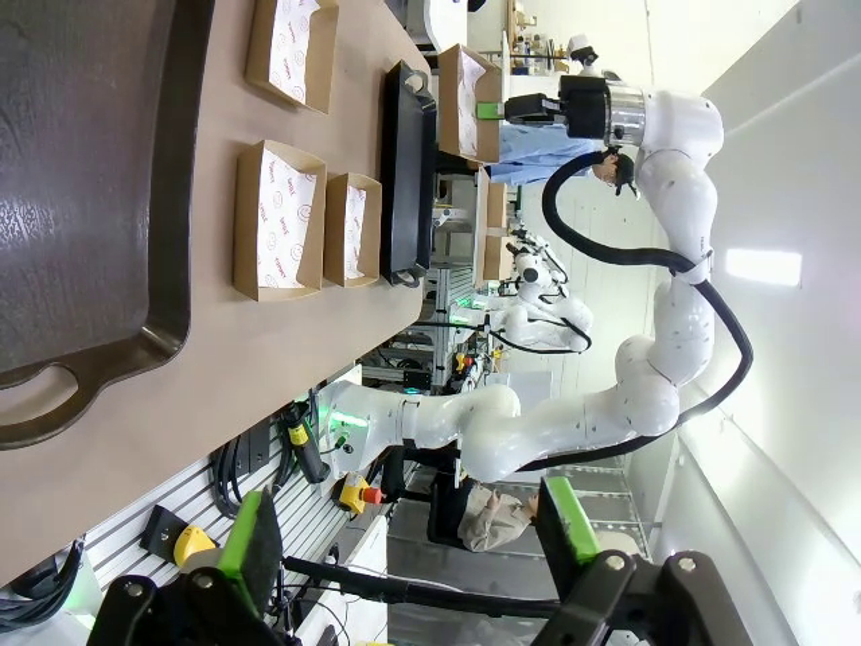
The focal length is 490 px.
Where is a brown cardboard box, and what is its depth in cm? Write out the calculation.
Pixel: (369, 268)
Opposite edges: (351, 287), (354, 174)
Apparent size = sqrt((354 - 351)**2 + (287 - 174)**2) = 113 px
Actual size ~ 15.6 cm
Depth = focal length * actual size / apparent size = 490 * 15.6 / 113 = 67.6 cm
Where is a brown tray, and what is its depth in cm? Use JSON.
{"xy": [100, 74], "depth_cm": 22.7}
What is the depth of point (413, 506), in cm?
384.0
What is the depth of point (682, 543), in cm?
344.3
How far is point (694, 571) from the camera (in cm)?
8.2
